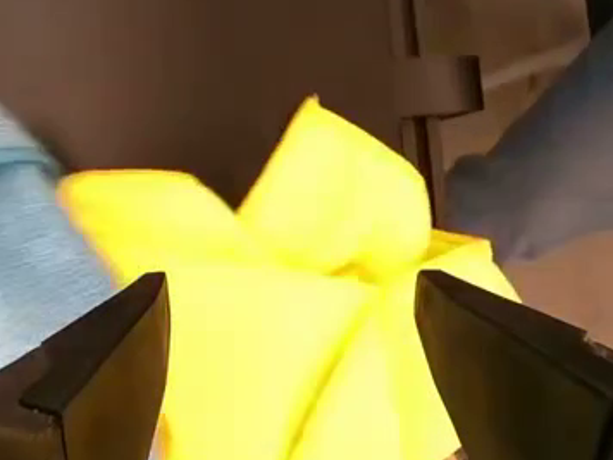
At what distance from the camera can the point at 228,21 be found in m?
0.226

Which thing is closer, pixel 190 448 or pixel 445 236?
pixel 190 448

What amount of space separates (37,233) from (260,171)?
3.97 inches

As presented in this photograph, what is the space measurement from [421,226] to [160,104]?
11.7 centimetres

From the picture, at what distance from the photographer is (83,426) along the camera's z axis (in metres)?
0.064

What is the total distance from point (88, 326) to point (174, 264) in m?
0.126

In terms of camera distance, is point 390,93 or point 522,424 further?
point 390,93

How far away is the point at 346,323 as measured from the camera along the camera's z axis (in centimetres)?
22.4

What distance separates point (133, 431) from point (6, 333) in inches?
3.34

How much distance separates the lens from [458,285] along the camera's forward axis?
0.323ft

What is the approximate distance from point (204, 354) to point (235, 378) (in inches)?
0.60

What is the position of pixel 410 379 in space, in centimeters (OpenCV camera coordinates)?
(4.0, 5.9, 23.0)

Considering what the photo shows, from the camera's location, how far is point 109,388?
0.241ft

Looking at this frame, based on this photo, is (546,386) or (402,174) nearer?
(546,386)

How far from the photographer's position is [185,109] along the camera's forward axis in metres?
0.223

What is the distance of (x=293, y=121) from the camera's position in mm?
228

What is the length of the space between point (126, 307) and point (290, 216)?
0.469 feet

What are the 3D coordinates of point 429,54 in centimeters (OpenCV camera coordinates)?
(5.4, -7.8, 25.4)

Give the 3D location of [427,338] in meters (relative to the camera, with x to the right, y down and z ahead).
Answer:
(0.021, 0.019, 0.103)

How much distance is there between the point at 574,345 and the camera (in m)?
0.077

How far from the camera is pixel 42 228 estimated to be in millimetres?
159

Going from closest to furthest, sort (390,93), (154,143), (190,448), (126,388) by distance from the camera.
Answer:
(126,388)
(190,448)
(154,143)
(390,93)

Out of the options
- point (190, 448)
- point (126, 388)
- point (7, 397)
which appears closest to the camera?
point (7, 397)
